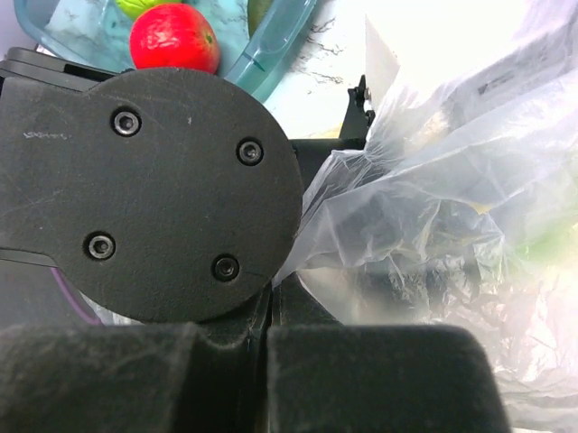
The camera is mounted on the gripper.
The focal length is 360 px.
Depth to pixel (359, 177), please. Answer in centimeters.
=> 14.6
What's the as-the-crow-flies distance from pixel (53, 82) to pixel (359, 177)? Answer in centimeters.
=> 12.7
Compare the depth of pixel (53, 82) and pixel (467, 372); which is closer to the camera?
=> pixel (467, 372)
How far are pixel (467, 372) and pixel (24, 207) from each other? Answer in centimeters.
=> 7.9
